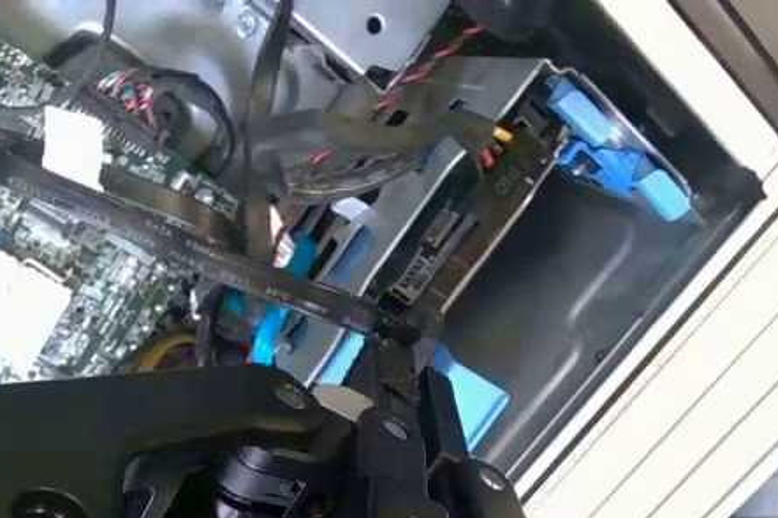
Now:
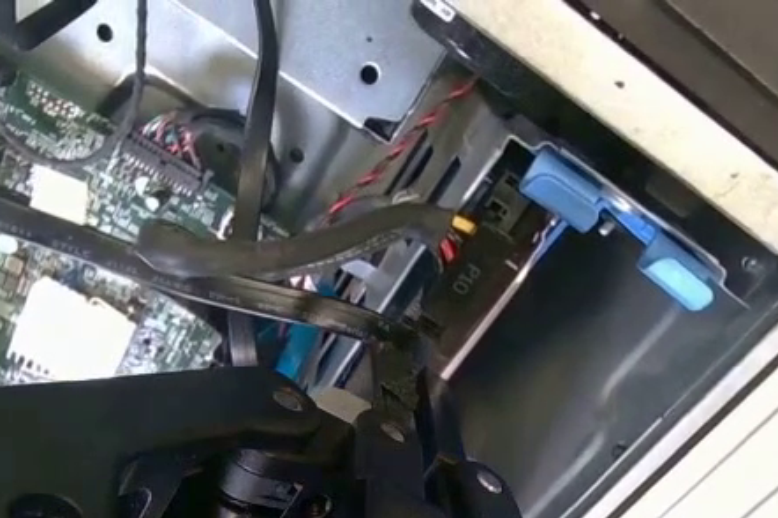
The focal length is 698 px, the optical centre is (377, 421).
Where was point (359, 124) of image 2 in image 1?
[362, 71]
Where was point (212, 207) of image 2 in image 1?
[162, 169]
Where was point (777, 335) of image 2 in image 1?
[734, 238]
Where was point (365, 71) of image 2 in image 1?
[370, 21]
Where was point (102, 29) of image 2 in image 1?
out of view
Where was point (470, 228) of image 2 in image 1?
[509, 137]
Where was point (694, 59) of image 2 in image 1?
out of view
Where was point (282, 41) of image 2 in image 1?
out of view
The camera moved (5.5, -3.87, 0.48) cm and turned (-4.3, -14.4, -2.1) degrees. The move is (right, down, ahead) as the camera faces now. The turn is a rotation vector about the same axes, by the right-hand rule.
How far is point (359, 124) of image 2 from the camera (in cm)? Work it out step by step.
Same point in image 1: (362, 71)
Lens distortion: small
Without the rotation = (362, 71) rotated by (4.3, 14.4, 2.1) degrees = (559, -6)
Parallax in x = 559 - 359 = 200 px
Pixels from centre = 559 - 377 = 182 px
Depth = (focal length × move right - pixels from centre × move ahead) / parallax = (698 × 5.5 - 182 × 0.48) / 200 = (3839 - 87.36) / 200 = 3751.64 / 200 = 18.8 cm
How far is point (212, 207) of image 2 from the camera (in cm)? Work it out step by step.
Same point in image 1: (162, 169)
Lens distortion: small
Without the rotation = (162, 169) rotated by (4.3, 14.4, 2.1) degrees = (350, 116)
Parallax in x = 350 - 212 = 138 px
Pixels from centre = 350 - 377 = -27 px
Depth = (focal length × move right - pixels from centre × move ahead) / parallax = (698 × 5.5 - (-27) × 0.48) / 138 = (3839 - (-12.96)) / 138 = 3851.96 / 138 = 27.9 cm
